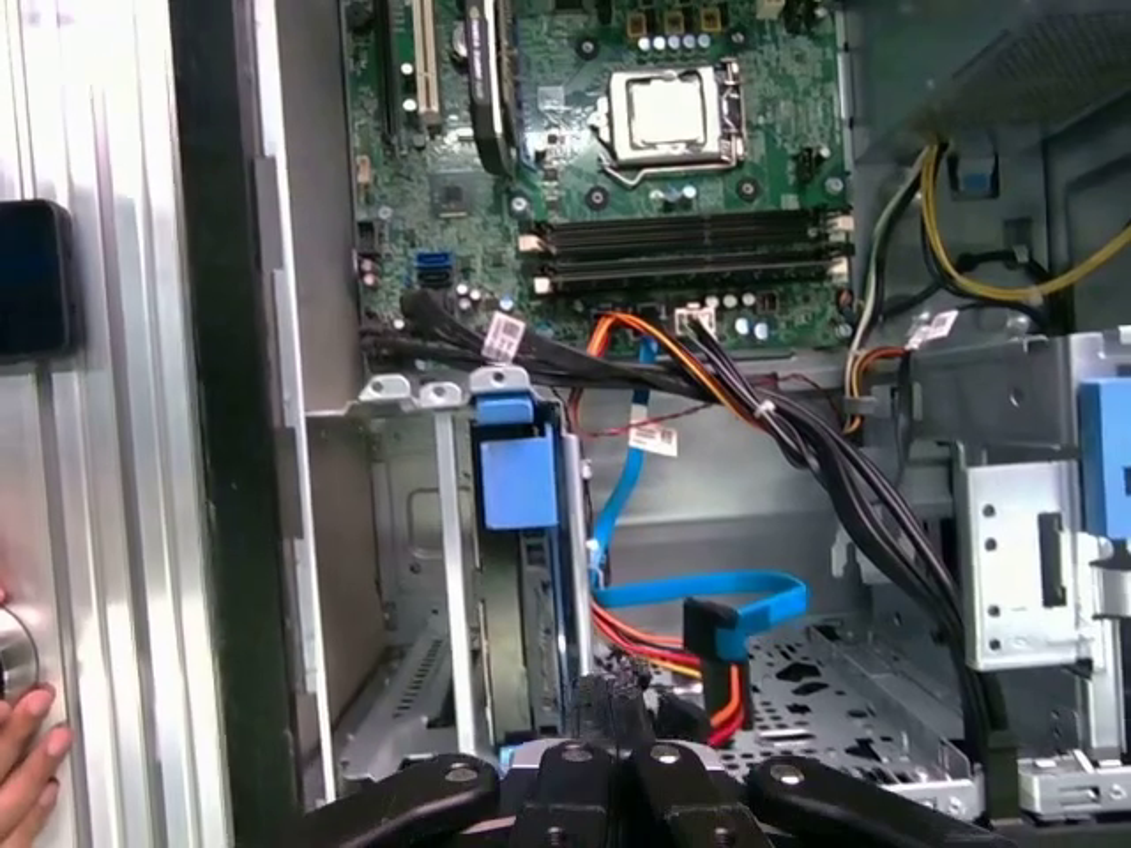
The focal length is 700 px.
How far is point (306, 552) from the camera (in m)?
0.198
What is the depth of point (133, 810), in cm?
37.1
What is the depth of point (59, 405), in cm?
36.4
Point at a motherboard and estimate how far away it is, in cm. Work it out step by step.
Position in the image: (568, 159)
Edges: (356, 177), (847, 177)
Span in pixels = 847 - 356 = 491 px
True span ≈ 24.2 cm
Depth = focal length · true span / span in pixels = 700 · 24.2 / 491 = 34.5 cm
